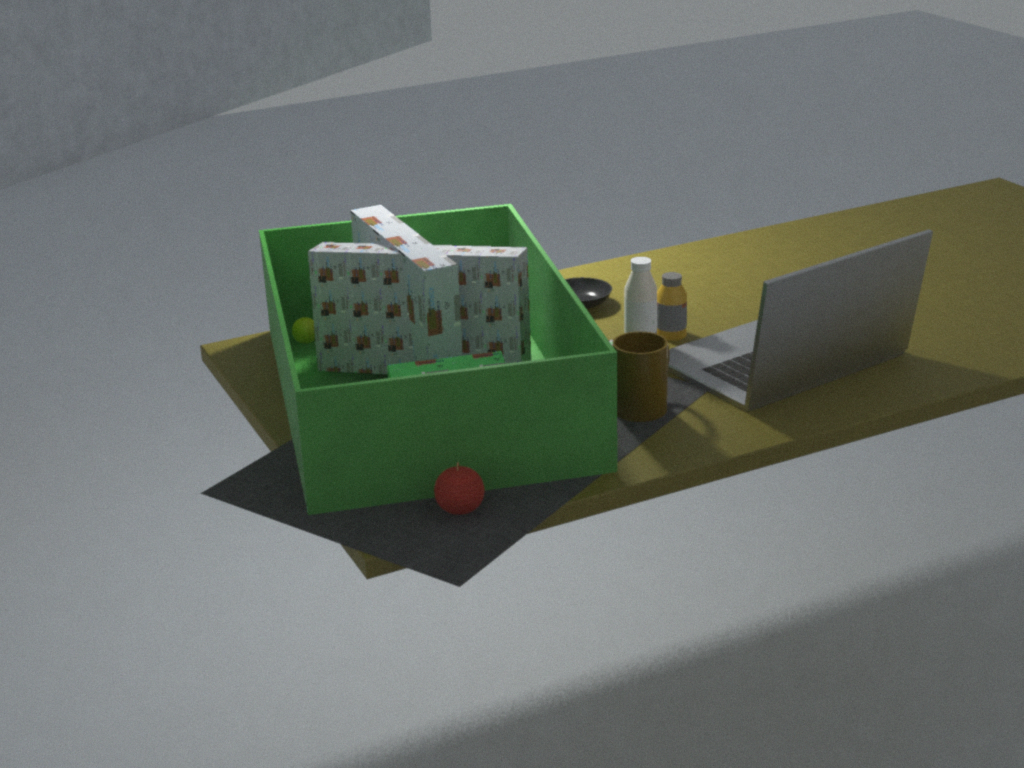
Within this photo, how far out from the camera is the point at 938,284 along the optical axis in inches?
98.58

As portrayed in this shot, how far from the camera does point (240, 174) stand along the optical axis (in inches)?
220.69

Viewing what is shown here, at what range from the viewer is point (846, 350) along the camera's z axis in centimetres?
216.7

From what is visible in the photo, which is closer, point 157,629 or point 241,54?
point 157,629

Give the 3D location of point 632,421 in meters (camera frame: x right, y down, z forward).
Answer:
(0.166, 0.052, 2.088)

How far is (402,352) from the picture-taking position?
2.20 metres

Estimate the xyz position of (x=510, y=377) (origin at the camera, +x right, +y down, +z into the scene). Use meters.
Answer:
(-0.002, -0.008, 1.869)

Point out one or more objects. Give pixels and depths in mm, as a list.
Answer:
- laptop [813,327]: 2096 mm
- box [380,312]: 2185 mm

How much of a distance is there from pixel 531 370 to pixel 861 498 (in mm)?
1647

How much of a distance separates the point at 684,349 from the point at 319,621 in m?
1.07

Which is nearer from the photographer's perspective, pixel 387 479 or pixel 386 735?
pixel 387 479

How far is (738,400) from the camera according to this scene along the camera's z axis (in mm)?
2113

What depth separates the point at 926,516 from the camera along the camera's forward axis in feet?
10.63

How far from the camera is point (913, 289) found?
219.2cm

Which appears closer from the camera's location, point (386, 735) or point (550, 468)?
point (550, 468)

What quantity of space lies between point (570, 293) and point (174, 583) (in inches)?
54.78

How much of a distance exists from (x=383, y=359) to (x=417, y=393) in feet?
1.21

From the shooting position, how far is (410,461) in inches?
74.27
